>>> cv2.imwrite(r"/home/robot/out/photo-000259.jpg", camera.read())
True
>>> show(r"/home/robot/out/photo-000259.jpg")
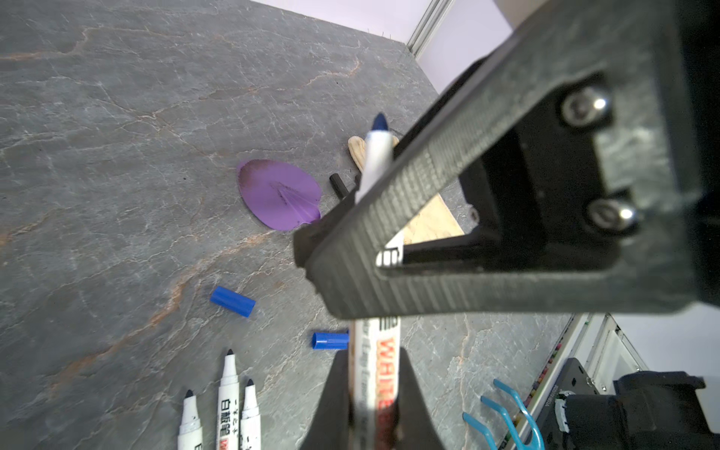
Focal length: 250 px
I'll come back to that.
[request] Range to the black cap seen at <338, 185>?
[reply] 0.326 m
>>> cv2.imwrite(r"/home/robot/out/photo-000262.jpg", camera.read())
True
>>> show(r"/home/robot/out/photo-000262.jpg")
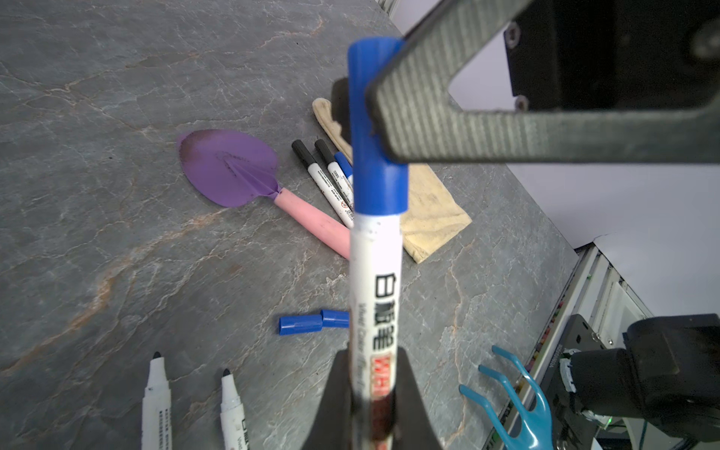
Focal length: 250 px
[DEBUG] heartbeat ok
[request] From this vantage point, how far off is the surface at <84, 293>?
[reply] 0.169 m
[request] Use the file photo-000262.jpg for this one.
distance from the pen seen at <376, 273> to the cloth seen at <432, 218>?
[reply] 0.288 m
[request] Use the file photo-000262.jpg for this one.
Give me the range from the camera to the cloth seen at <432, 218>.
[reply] 0.335 m
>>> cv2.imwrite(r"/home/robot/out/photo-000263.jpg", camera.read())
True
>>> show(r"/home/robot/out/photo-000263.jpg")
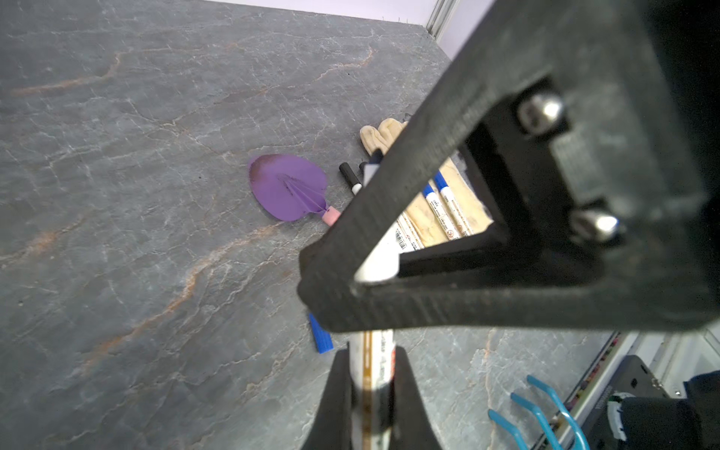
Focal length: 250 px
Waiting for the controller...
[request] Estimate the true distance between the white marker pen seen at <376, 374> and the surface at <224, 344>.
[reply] 0.190 m
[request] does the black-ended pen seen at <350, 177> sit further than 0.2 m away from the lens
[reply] yes
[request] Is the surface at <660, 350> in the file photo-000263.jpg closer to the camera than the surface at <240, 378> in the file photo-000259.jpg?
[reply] no
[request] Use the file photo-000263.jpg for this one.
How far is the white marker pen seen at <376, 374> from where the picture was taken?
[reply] 0.072 m
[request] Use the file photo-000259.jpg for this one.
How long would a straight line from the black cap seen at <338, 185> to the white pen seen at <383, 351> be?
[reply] 0.274 m
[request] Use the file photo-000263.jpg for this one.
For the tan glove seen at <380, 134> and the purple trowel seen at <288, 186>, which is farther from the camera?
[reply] the tan glove
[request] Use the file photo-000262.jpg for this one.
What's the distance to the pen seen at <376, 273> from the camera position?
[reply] 0.061 m
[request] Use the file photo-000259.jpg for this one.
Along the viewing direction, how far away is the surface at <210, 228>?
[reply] 0.241 m
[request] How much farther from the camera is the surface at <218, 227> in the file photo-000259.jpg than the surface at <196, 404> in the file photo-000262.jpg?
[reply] 0.077 m
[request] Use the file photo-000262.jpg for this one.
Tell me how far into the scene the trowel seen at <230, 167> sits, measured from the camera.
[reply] 0.227 m
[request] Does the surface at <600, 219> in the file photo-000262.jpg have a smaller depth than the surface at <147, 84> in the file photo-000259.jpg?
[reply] no
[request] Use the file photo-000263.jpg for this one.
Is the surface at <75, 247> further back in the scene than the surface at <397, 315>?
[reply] yes
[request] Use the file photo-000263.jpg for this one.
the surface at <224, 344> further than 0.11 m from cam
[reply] yes
